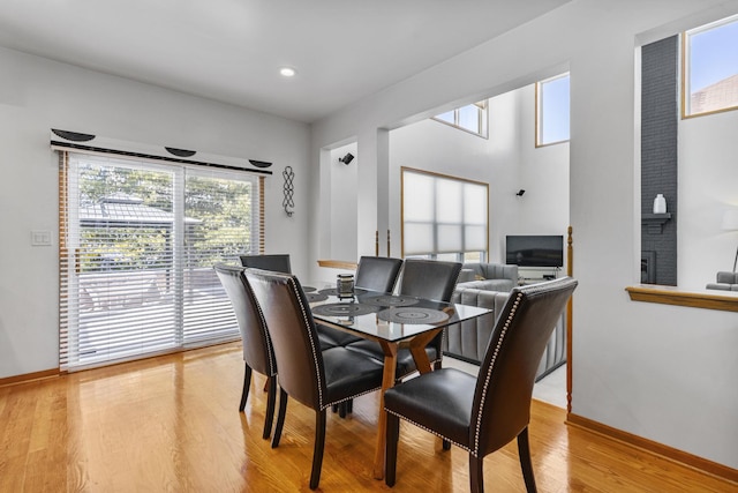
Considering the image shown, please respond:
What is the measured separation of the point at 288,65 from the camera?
3.00 m

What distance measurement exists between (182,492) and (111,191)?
2.67 meters

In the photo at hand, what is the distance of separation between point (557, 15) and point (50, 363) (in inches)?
182

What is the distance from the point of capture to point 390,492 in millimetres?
1602

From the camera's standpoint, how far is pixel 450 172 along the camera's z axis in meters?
5.57

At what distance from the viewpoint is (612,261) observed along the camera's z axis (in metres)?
2.04

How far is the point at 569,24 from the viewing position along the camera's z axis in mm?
2209

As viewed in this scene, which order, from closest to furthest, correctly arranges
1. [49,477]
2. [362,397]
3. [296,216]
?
[49,477] < [362,397] < [296,216]

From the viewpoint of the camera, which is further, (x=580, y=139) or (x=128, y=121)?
(x=128, y=121)

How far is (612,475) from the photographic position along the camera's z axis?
5.65 ft

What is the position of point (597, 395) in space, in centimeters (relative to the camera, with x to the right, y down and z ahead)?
(135, 88, 209)

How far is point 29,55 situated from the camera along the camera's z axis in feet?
9.27

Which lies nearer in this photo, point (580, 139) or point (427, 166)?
point (580, 139)

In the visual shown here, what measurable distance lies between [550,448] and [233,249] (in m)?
3.35

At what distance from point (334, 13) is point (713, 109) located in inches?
210

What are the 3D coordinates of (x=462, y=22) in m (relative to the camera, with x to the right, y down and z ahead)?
(0.64, -1.52, 2.41)

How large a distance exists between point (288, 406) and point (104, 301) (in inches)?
78.9

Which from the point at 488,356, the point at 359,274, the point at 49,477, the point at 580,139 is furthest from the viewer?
the point at 359,274

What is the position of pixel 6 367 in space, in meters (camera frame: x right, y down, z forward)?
(-2.84, 0.95, 2.78)

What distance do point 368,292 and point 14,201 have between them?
2.86 meters

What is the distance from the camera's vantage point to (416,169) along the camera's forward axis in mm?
4965

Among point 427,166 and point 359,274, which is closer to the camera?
point 359,274

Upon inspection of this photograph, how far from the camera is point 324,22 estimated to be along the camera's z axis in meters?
2.40
